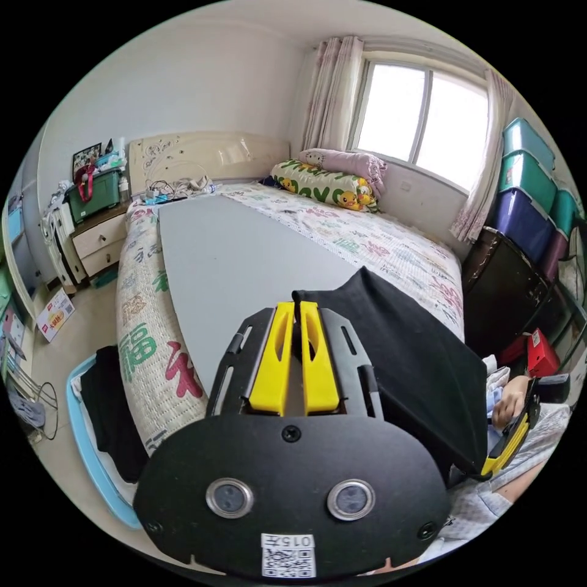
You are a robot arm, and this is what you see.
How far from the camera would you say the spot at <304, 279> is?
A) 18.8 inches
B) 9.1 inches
A
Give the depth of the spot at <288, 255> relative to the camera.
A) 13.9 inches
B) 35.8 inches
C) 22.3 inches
C
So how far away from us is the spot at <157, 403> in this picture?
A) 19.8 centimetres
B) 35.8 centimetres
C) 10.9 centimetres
A
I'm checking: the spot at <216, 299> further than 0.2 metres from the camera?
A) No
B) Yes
B
